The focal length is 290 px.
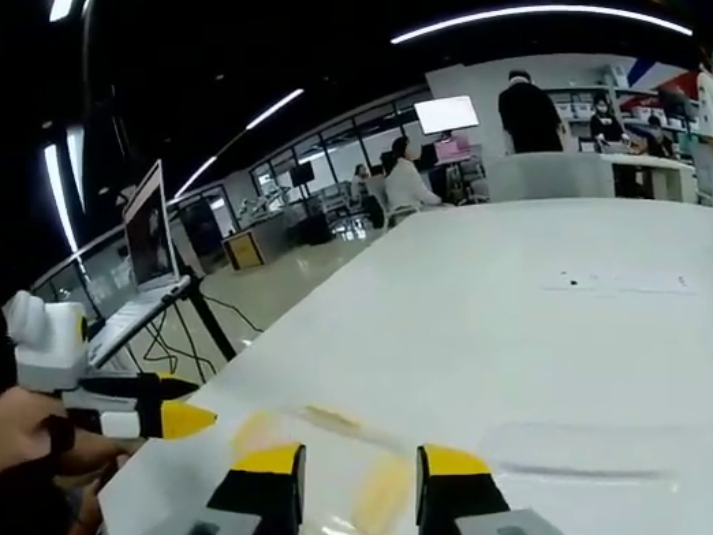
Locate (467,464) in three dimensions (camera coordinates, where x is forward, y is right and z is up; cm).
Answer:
(7.7, 3.9, -6.7)

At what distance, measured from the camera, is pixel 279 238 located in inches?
202.09

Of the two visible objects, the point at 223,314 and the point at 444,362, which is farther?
the point at 223,314

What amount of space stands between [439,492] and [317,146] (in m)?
6.359

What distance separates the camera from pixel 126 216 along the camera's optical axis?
57.4cm

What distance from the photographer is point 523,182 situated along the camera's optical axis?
0.828m

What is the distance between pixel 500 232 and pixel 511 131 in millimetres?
1789

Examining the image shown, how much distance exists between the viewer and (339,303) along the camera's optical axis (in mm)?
515

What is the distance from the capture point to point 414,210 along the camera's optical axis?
2.333m

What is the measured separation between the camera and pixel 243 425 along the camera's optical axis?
28.1cm

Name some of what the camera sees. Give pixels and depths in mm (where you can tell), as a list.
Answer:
- paper sheet (622, 283)
- container (353, 497): 166 mm
- lid (574, 474): 115 mm

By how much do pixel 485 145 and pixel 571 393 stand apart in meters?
4.791

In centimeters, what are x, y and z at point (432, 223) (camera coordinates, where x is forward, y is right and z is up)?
(86.7, 23.3, 14.1)

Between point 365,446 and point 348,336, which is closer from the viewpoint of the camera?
point 365,446

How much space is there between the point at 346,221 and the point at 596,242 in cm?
483.7

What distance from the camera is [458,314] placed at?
1.177 ft

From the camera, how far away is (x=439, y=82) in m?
4.128

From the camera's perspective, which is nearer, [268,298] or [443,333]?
[443,333]
